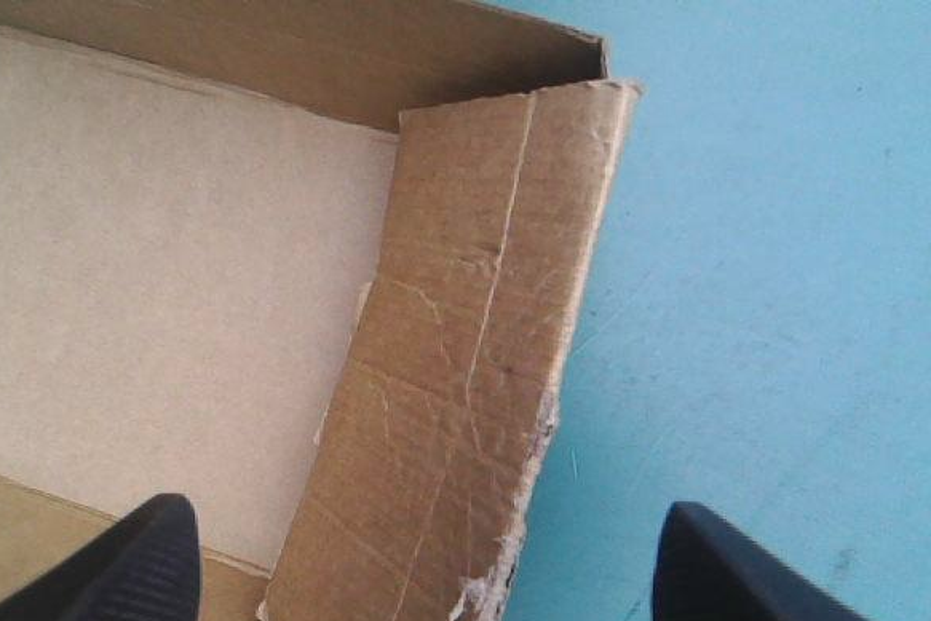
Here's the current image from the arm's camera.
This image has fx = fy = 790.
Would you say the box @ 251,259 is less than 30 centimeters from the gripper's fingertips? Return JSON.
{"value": true}
